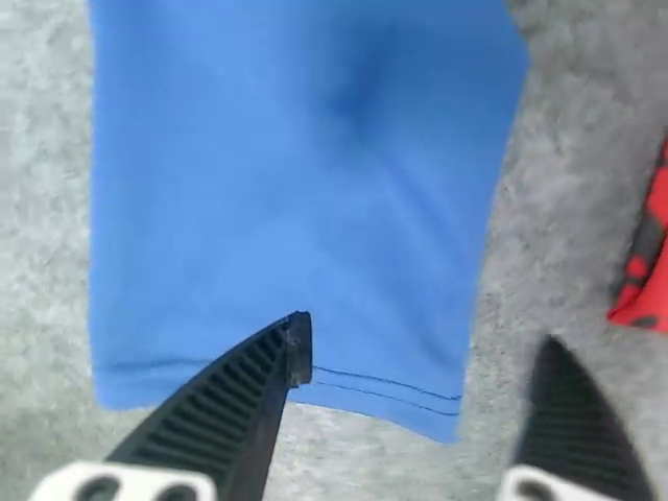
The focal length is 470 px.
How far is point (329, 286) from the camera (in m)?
0.206
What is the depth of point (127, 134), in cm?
18.8
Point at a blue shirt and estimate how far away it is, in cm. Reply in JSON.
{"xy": [302, 157], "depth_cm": 18.6}
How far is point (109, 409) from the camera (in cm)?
23.7
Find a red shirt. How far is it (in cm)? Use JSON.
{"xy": [641, 262], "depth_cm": 18.5}
